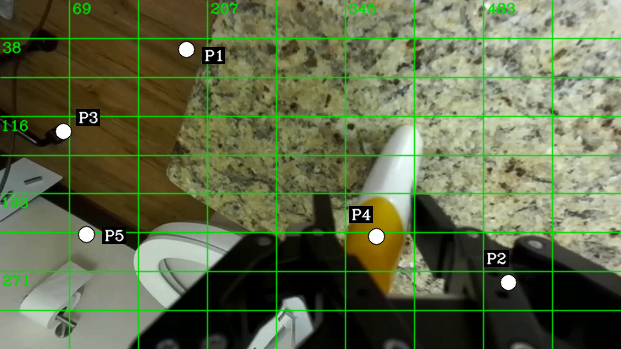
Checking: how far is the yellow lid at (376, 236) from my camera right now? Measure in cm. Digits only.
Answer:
13.8
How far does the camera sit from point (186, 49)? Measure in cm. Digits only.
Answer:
108.5
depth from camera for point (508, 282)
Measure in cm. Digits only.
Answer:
9.3
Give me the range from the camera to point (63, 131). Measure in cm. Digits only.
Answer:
136.8
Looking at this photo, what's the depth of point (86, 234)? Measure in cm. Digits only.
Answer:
139.7
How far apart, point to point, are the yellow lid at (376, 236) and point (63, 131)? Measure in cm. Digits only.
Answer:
158.1
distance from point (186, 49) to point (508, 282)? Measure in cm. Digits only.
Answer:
115.7
